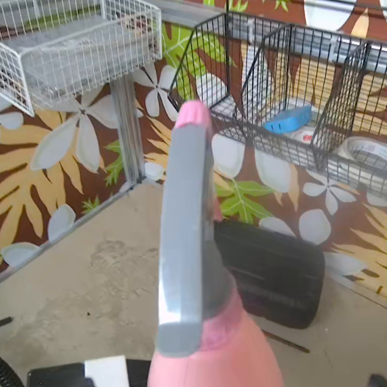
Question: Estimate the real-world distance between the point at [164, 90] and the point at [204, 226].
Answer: 66.6cm

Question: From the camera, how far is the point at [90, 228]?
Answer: 79.2cm

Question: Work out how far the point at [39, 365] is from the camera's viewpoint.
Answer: 57.0cm

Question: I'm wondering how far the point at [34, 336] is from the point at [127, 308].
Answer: 14.9cm

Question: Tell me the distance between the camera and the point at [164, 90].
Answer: 75.9cm

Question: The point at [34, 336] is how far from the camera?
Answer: 60.9cm

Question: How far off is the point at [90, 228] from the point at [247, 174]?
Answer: 35.1cm

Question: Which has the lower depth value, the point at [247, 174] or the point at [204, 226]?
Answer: the point at [204, 226]

